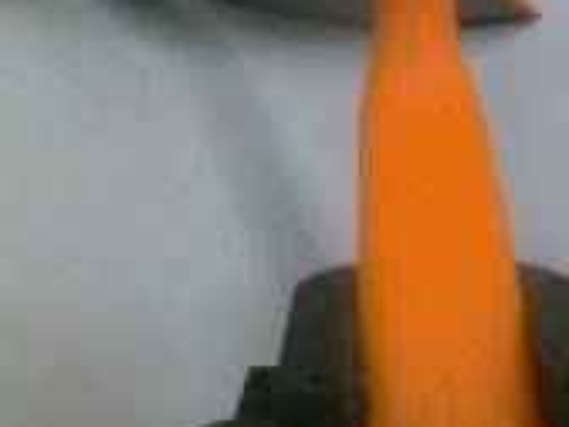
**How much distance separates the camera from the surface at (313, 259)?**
Depth: 7.5 inches.

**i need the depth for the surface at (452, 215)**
Maybe 3.6 inches.

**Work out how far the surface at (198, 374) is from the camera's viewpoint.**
Its depth is about 6.6 inches.

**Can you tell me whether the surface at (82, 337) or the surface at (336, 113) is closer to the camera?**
The surface at (82, 337) is in front.

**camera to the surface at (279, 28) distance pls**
Roughly 10.5 inches from the viewpoint.

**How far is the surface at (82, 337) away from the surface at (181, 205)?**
Looks like 1.9 inches.

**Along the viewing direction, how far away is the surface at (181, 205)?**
Maybe 8.1 inches.

